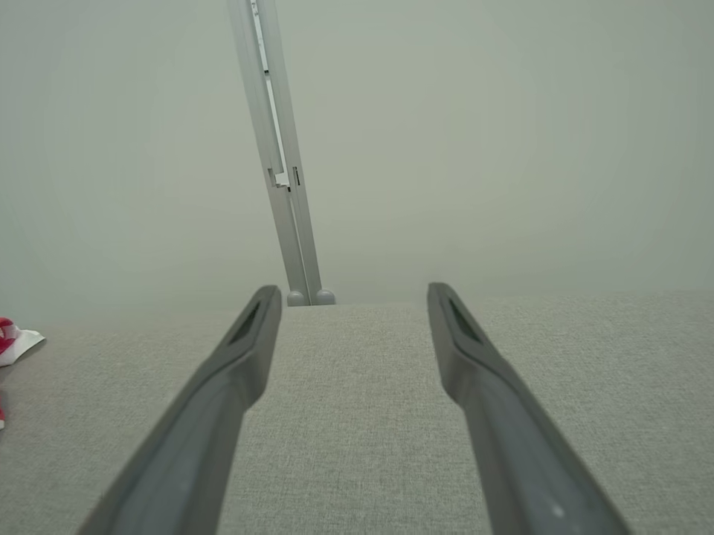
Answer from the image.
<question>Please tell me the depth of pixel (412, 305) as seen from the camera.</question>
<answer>18.6 inches</answer>
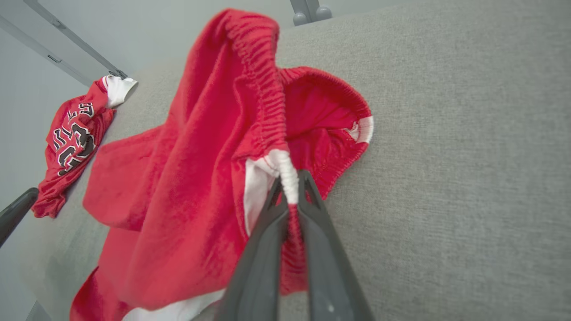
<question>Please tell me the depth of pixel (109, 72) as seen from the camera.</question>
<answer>40.4 inches</answer>
